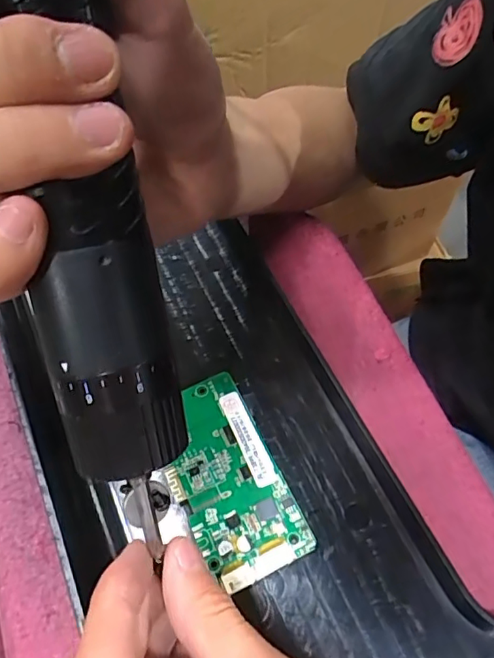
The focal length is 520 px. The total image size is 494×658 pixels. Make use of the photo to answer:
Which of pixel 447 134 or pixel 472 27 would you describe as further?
pixel 447 134

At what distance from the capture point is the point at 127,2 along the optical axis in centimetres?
13.0

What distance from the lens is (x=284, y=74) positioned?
1.641ft

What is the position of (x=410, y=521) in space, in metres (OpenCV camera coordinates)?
(0.074, 0.088, 0.237)

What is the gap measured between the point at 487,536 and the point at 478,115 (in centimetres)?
22.8

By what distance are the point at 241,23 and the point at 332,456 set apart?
378mm

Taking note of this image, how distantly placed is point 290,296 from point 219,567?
0.15 meters

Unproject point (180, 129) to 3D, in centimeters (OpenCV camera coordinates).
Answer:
(-2.1, -6.5, 16.9)

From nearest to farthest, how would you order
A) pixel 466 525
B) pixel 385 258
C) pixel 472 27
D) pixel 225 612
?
pixel 225 612 < pixel 466 525 < pixel 472 27 < pixel 385 258

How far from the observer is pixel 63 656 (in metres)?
0.22

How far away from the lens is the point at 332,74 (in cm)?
51.4

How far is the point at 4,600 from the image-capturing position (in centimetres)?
23.2

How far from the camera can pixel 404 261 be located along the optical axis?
92.5 cm

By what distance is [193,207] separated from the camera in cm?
19.1

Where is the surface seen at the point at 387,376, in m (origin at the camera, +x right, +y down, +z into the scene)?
(0.074, 0.025, 0.276)

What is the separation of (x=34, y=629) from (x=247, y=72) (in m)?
0.46

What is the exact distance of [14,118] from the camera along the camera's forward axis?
0.11 metres

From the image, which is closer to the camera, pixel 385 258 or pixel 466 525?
pixel 466 525

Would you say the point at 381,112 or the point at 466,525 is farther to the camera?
the point at 381,112

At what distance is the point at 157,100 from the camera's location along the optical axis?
157 mm

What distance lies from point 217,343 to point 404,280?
29.10 inches

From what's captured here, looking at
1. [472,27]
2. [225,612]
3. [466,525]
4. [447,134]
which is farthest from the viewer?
[447,134]
